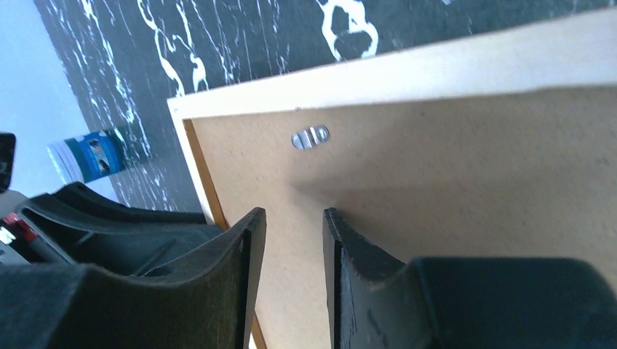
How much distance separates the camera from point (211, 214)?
235mm

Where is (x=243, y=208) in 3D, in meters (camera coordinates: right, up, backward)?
(-0.044, -0.021, -0.213)

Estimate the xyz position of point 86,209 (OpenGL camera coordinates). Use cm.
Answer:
(-16.1, -2.3, -22.7)

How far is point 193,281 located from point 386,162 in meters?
0.082

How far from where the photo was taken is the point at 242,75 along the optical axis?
17.9 cm

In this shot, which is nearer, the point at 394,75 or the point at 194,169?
the point at 394,75

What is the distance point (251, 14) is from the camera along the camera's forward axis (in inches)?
6.14

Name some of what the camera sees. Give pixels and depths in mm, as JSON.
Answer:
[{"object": "small blue-and-white container", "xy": [84, 156], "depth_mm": 413}]

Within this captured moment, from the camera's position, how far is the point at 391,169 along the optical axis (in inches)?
4.67

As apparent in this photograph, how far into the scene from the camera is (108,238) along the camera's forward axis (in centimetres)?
20.9

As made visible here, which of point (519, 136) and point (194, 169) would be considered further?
point (194, 169)

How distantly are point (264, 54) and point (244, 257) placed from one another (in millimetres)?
105

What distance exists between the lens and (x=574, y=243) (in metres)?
0.085

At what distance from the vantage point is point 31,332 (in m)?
0.029

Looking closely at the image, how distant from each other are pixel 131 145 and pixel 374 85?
1.235ft

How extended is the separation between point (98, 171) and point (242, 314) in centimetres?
42.6

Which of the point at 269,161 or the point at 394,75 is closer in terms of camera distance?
the point at 394,75

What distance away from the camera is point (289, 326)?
0.766 ft
